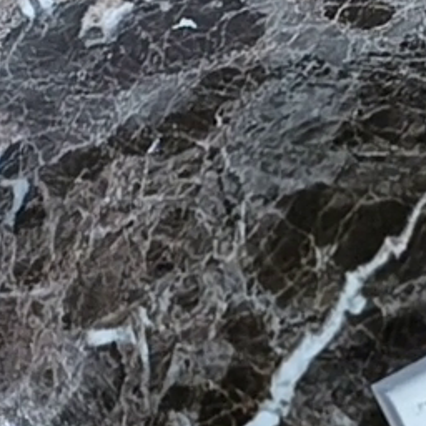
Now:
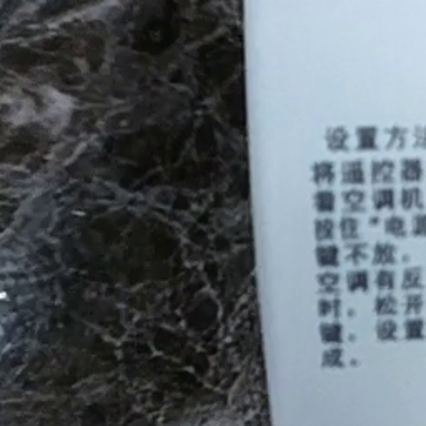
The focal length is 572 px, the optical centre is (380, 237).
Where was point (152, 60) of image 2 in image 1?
out of view
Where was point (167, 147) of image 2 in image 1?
out of view
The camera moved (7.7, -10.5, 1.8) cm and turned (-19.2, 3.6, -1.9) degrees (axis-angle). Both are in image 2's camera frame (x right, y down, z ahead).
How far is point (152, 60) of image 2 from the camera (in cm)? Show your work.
Same point in image 1: out of view, so can't triangulate
Estimated depth: about 11.3 cm
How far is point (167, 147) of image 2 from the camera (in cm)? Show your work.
Same point in image 1: out of view, so can't triangulate
Estimated depth: about 11.6 cm
